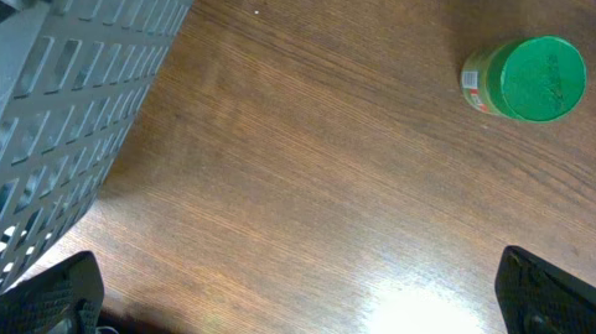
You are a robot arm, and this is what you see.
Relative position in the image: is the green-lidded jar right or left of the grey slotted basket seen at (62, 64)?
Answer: Right
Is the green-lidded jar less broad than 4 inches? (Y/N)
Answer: Y
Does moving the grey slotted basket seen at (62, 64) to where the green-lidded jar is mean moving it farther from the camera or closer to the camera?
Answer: Farther
